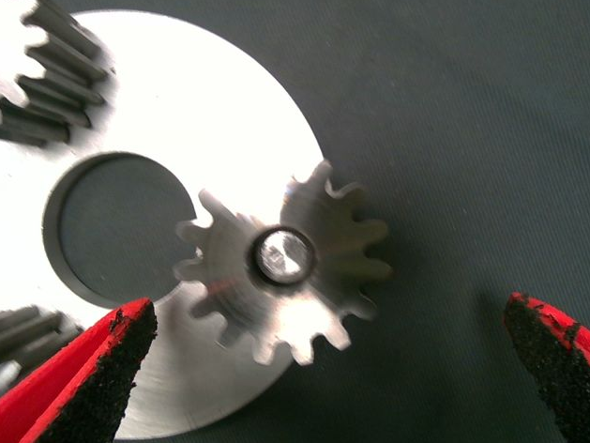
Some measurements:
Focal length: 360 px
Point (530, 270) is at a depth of 0.121 m.
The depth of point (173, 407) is 0.118 m.
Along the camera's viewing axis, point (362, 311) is 0.086 m out.
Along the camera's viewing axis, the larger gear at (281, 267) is 0.087 m out.
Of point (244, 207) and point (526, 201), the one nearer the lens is point (244, 207).
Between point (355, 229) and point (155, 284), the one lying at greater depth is point (155, 284).
